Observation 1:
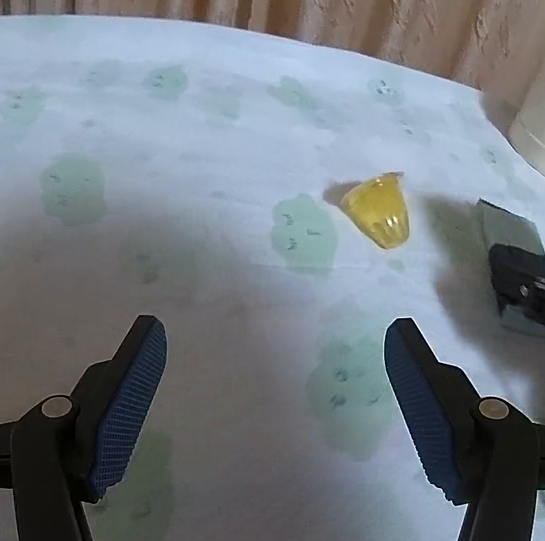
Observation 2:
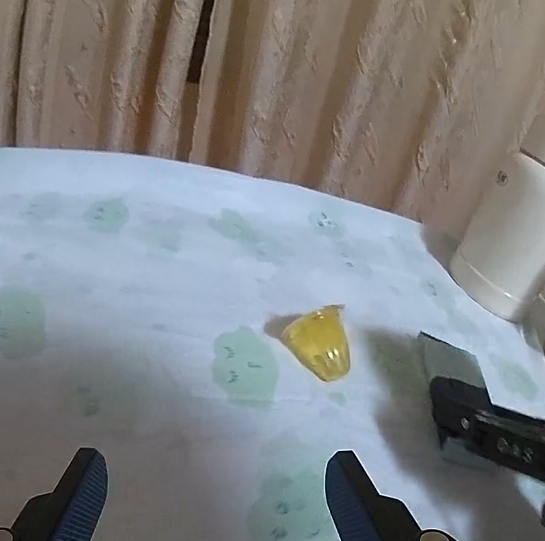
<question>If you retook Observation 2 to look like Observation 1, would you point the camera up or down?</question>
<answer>down</answer>
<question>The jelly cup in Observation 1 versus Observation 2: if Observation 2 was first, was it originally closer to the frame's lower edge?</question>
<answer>yes</answer>
